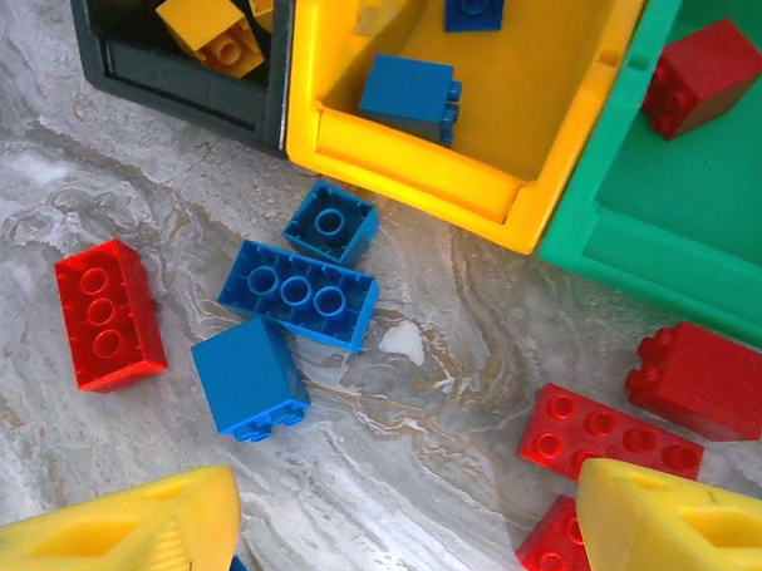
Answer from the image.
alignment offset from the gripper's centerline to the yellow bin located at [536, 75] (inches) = 2.8 to the right, 2.8 up
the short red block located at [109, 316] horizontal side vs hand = left
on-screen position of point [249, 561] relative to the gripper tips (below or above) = below
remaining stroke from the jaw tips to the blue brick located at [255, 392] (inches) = 3.6
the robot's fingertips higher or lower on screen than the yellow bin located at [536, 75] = lower
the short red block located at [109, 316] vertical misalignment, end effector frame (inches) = 1.1 down
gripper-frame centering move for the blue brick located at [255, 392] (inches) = 2.3 to the left, 1.7 down
